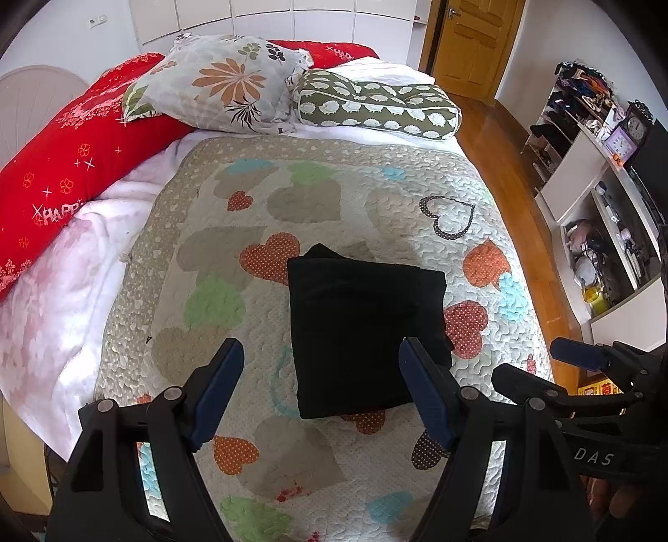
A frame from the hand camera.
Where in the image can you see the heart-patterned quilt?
column 317, row 200
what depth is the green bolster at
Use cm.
Depth: 50.0 cm.
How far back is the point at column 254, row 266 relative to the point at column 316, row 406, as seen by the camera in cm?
Something like 13.0 cm.
